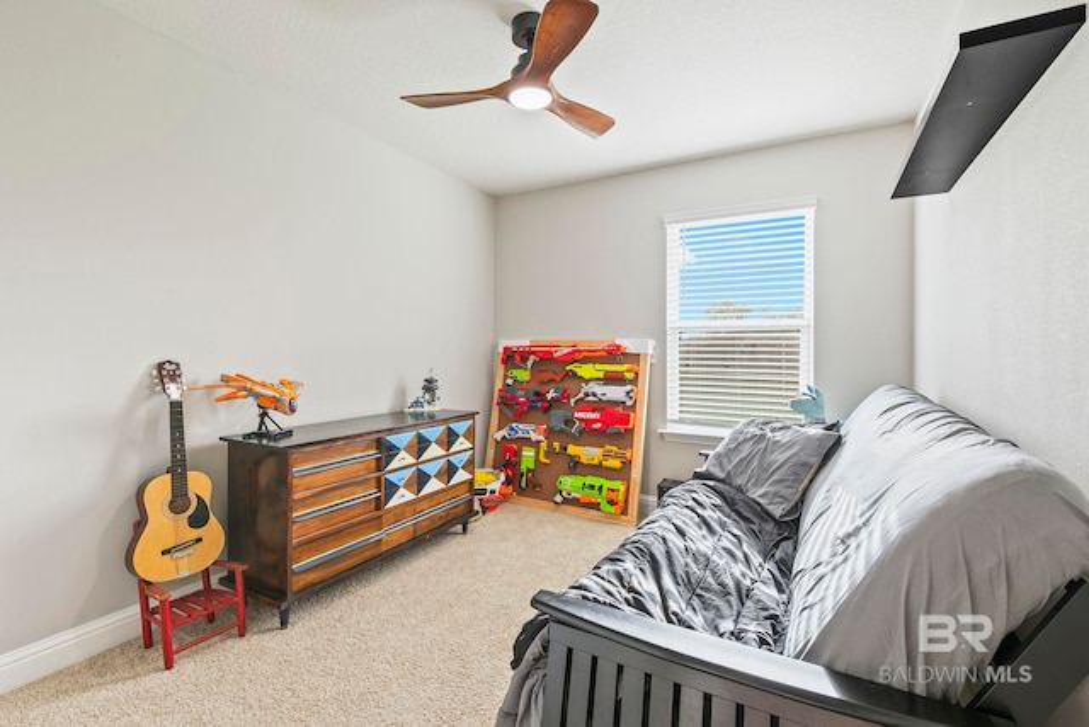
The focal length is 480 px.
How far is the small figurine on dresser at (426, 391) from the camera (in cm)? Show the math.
Edge pixels: (431, 369), (407, 411)
Actual size ≈ 33.8 cm
Apparent size = sqrt((431 - 407)^2 + (411 - 369)^2) = 48 px
Distance = focal length * actual size / apparent size = 480 * 33.8 / 48 = 338.0 cm
